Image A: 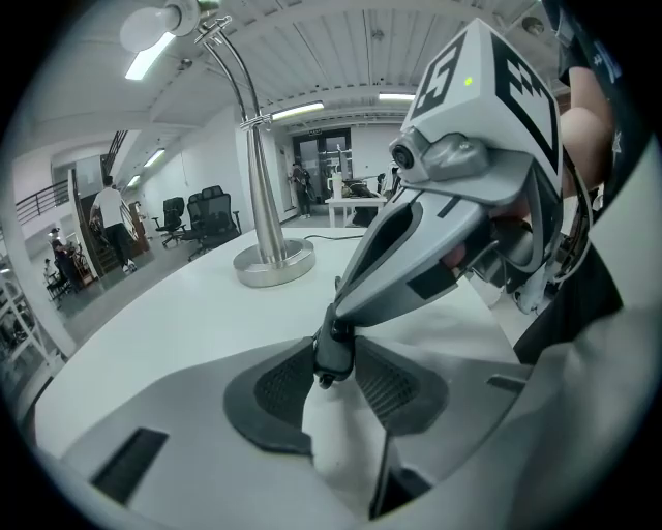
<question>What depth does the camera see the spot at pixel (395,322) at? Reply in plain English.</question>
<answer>The spot at pixel (395,322) appears at a camera distance of 0.156 m.</answer>
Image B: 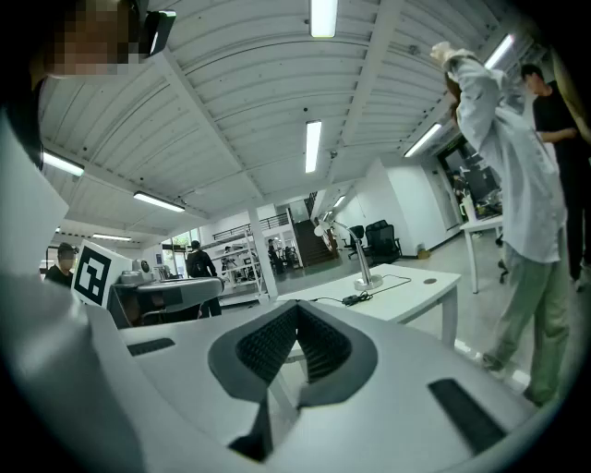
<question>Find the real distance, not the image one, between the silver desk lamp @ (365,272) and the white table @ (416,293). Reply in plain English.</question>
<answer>The Euclidean distance from the silver desk lamp @ (365,272) to the white table @ (416,293) measures 0.273 m.</answer>
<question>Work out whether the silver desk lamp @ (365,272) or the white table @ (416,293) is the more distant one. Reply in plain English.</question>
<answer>As for the silver desk lamp @ (365,272) and the white table @ (416,293), the farther away is the silver desk lamp.</answer>
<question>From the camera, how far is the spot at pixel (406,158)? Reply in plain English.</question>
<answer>The spot at pixel (406,158) sits 3.004 m from the camera.</answer>
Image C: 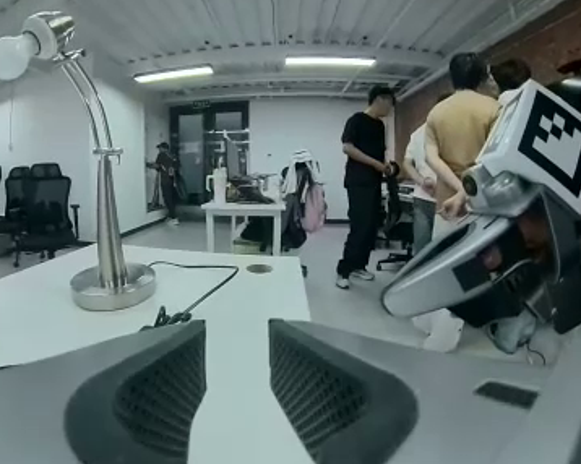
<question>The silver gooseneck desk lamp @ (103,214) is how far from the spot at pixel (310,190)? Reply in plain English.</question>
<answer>Going straight from the spot at pixel (310,190) to the silver gooseneck desk lamp @ (103,214) covers 1.858 m.</answer>
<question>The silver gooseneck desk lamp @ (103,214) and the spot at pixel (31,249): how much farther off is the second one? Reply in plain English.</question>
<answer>With the silver gooseneck desk lamp @ (103,214) set to zero depth, the spot at pixel (31,249) sits at 1.117 m.</answer>
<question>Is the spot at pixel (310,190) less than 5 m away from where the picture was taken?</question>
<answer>yes</answer>
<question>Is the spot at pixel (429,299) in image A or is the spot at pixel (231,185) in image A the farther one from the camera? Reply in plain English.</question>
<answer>Of the spot at pixel (429,299) in image A and the spot at pixel (231,185) in image A, the one farther from the camera is the spot at pixel (231,185) in image A.</answer>
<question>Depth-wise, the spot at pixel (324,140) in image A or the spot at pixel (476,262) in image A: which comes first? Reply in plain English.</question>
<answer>When the spot at pixel (324,140) in image A and the spot at pixel (476,262) in image A are compared by distance to the camera, the closer is the spot at pixel (476,262) in image A.</answer>
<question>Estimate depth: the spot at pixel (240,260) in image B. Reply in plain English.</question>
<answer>The camera depth at the spot at pixel (240,260) in image B is 3.580 m.</answer>
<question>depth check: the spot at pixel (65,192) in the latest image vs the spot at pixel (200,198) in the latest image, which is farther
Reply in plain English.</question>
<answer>Ranking the spot at pixel (65,192) in the latest image and the spot at pixel (200,198) in the latest image by depth, the farther comes out as the spot at pixel (200,198) in the latest image.</answer>
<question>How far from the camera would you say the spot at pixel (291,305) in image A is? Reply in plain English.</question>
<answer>The camera depth at the spot at pixel (291,305) in image A is 0.185 m.</answer>
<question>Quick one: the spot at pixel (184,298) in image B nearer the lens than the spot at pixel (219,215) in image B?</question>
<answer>yes</answer>
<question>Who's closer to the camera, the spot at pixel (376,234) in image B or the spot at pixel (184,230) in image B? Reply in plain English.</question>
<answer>Comparing the spot at pixel (376,234) in image B and the spot at pixel (184,230) in image B, the smaller distance from the camera belongs to the spot at pixel (376,234) in image B.</answer>
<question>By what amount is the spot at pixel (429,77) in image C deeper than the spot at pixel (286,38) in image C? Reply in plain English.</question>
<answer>Seen from the camera, the spot at pixel (429,77) in image C lies further off than the spot at pixel (286,38) in image C by about 0.546 m.</answer>
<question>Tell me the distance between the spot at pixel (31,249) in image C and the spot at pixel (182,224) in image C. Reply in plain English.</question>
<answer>The 3D distance between the spot at pixel (31,249) in image C and the spot at pixel (182,224) in image C comes to 2.982 m.</answer>
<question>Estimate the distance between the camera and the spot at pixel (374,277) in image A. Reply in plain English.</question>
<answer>The estimated depth of the spot at pixel (374,277) in image A from the camera is 0.102 m.</answer>
